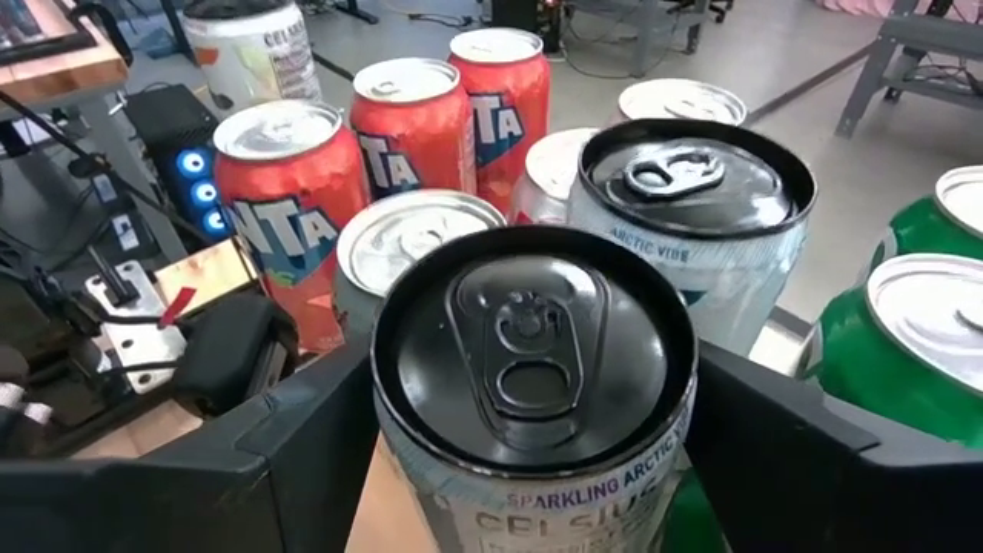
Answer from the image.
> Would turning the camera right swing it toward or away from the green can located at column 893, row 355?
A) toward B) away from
A
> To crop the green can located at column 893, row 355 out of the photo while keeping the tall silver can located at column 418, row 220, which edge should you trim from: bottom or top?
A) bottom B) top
A
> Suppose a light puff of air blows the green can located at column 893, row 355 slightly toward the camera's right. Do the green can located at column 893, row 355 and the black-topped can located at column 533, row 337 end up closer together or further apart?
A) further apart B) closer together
A
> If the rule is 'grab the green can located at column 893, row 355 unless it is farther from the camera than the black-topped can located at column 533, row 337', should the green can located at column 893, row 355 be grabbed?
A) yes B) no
B
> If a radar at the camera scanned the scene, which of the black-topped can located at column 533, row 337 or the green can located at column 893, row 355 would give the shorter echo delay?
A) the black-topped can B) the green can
A
